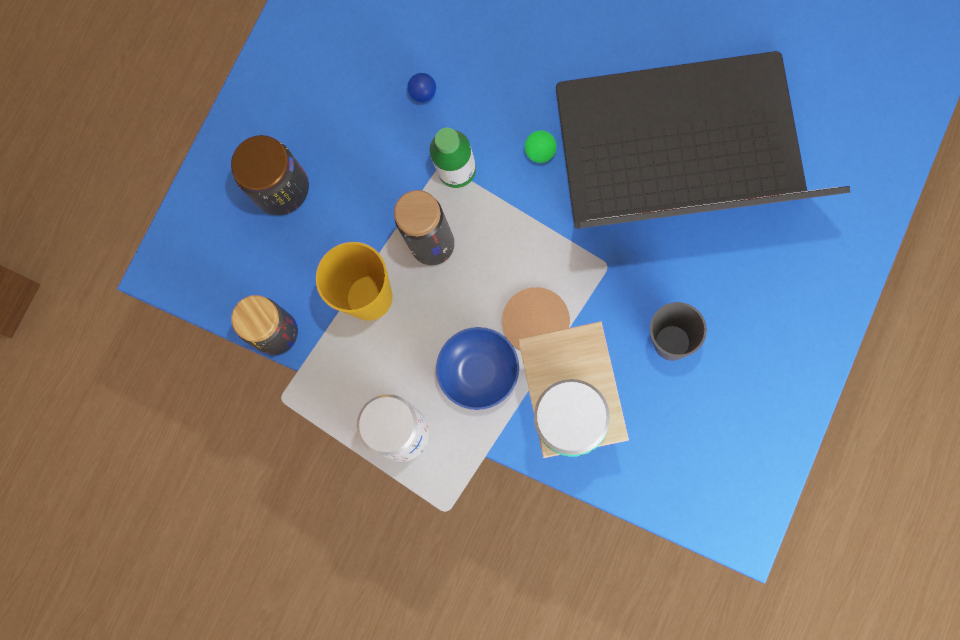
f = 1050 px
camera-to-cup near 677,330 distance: 1.36 m
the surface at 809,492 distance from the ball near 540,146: 0.98 m
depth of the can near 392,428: 1.26 m
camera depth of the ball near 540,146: 1.38 m
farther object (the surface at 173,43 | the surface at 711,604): The surface at 173,43
